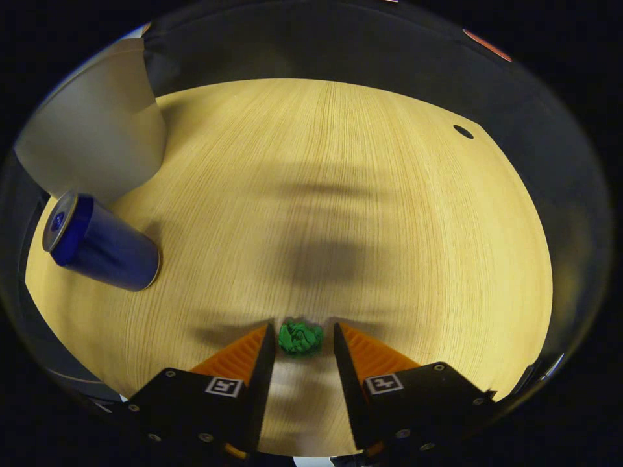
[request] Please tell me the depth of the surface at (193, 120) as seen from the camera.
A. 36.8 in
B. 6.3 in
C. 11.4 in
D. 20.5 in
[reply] C
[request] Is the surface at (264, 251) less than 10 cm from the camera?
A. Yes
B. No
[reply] B
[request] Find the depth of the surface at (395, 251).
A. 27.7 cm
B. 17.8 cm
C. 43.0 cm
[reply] B
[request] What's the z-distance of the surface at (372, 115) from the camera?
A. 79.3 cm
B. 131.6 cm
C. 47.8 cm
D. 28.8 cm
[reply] D
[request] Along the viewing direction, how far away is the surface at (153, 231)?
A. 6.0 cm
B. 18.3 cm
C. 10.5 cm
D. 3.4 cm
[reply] B
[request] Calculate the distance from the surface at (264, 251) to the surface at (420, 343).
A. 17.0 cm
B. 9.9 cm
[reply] A
